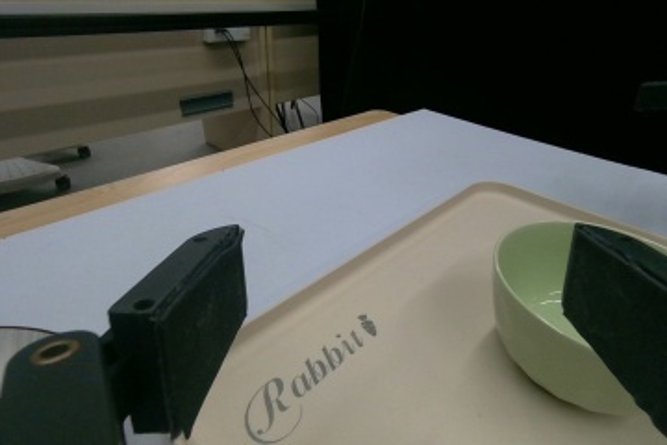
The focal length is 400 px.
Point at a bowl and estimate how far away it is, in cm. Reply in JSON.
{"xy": [545, 345], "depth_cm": 18.5}
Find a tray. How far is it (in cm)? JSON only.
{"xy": [371, 364], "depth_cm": 23.3}
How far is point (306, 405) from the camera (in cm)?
20.8
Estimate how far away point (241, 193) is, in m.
0.41
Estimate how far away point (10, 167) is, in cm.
142.4
